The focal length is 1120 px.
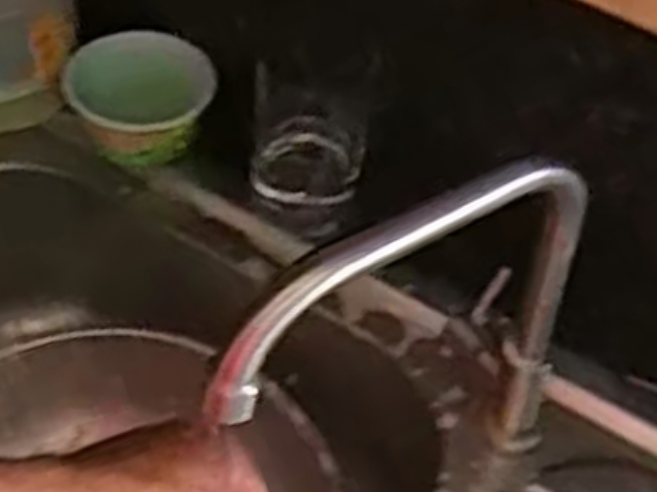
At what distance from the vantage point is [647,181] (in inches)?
23.79

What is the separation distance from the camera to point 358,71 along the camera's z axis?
0.657m

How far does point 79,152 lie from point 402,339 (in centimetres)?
25.2

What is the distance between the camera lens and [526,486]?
63.0 cm

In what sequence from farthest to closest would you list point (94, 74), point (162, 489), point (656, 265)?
point (94, 74) → point (656, 265) → point (162, 489)

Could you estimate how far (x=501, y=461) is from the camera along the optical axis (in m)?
0.636

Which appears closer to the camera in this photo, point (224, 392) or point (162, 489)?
point (224, 392)

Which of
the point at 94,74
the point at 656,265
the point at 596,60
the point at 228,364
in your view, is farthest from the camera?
the point at 94,74

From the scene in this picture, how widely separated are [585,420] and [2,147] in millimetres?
408

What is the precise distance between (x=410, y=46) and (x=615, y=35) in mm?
120

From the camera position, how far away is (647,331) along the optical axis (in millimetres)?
689

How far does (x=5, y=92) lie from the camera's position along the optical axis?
71.6 centimetres

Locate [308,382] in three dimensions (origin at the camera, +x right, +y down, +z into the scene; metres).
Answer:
(-0.013, 0.092, 0.767)

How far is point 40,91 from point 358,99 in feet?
0.689

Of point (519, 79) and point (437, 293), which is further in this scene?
point (437, 293)

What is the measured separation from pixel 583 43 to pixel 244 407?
27.4 cm

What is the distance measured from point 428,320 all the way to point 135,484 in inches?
9.62

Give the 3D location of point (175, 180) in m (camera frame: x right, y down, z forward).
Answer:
(-0.100, -0.043, 0.733)

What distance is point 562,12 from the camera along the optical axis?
0.568m

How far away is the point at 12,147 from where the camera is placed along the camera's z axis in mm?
739

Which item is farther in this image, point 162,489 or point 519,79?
point 519,79

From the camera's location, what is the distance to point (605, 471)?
637mm

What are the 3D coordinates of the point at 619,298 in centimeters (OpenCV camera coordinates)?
(17.6, 3.2, 67.8)
